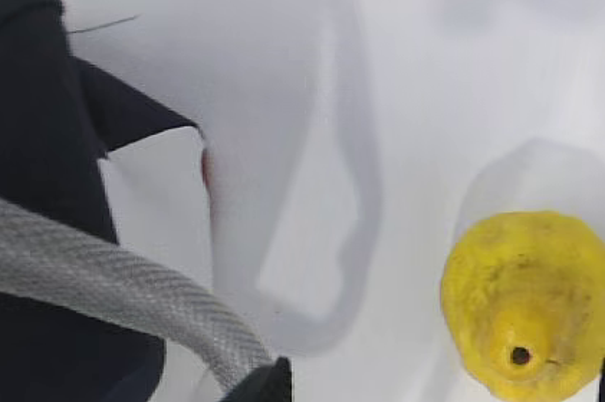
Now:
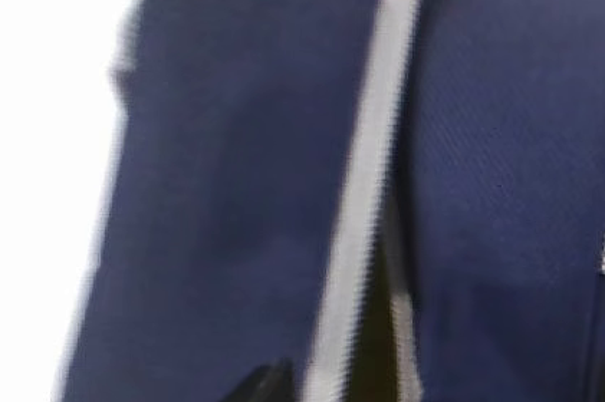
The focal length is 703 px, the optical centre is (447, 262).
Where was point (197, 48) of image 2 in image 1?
out of view
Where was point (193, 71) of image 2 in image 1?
out of view
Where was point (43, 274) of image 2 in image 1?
out of view
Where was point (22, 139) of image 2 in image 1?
out of view
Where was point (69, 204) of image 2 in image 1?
out of view
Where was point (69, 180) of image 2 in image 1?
out of view
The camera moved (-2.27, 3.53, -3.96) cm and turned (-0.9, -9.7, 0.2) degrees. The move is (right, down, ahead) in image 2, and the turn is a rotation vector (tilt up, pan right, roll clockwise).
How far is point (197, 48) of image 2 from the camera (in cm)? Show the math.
Match in image 1: out of view, so can't triangulate
Estimated depth ~ 14.6 cm
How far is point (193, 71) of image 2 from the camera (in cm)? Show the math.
Match in image 1: out of view, so can't triangulate
Estimated depth ~ 14.6 cm
